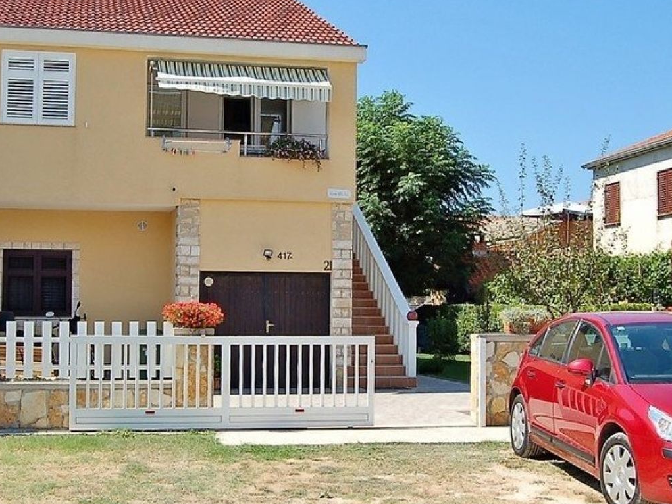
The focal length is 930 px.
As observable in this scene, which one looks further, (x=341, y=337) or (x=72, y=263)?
(x=72, y=263)

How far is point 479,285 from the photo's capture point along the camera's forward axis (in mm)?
30889

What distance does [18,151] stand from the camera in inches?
704

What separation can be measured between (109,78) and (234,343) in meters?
8.11

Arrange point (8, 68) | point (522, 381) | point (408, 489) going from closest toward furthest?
point (408, 489), point (522, 381), point (8, 68)

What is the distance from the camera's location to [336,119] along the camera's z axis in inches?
745

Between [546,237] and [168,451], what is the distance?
284 inches

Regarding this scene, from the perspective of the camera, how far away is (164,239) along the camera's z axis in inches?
802

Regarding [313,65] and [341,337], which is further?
[313,65]

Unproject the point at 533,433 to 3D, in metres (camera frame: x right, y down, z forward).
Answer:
(2.16, 1.98, 10.04)

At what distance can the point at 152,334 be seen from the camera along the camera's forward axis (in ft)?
40.6

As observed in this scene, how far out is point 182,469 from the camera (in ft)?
31.9

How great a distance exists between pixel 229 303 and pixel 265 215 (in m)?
1.90

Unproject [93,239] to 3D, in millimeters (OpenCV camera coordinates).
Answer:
(-5218, -268, 20005)

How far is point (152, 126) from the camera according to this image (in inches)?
759

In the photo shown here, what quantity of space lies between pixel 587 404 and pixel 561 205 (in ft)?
27.0

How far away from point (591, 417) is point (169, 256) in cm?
1343

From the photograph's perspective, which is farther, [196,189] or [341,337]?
[196,189]

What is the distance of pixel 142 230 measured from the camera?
66.3 feet

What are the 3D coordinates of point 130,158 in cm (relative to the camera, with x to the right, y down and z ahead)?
(-401, -183, 1818)

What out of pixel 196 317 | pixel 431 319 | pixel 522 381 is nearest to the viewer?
pixel 522 381

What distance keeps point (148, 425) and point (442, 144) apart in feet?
65.0

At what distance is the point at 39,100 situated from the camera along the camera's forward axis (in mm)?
17976
